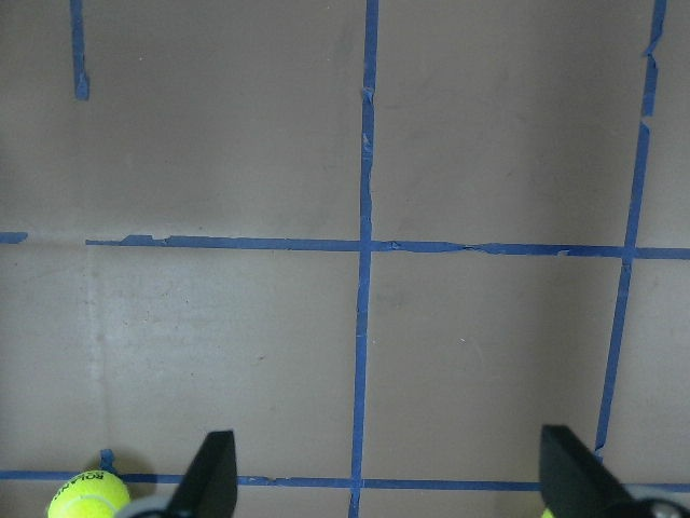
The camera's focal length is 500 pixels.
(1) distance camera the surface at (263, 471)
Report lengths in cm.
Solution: 48.9 cm
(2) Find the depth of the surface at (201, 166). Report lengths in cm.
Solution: 43.0 cm
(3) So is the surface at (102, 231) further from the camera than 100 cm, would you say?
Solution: no
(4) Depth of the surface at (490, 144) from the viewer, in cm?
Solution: 42.8 cm
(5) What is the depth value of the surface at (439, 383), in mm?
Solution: 471 mm
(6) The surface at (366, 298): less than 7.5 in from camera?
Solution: no
